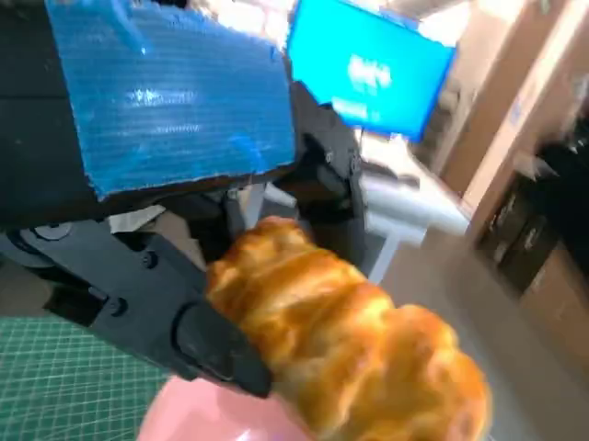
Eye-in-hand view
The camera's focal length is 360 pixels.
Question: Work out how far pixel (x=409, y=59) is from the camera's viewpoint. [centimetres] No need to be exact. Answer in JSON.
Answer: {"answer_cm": 109}

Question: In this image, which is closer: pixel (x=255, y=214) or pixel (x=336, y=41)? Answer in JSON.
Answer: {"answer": "pixel (x=336, y=41)"}

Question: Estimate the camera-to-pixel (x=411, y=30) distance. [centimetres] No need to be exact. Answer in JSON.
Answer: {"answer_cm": 105}

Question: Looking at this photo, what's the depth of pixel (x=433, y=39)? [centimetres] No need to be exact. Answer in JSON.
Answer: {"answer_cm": 108}

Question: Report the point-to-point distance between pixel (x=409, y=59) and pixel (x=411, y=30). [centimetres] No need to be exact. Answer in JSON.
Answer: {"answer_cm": 8}

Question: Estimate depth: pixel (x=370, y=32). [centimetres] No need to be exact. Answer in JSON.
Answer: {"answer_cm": 101}

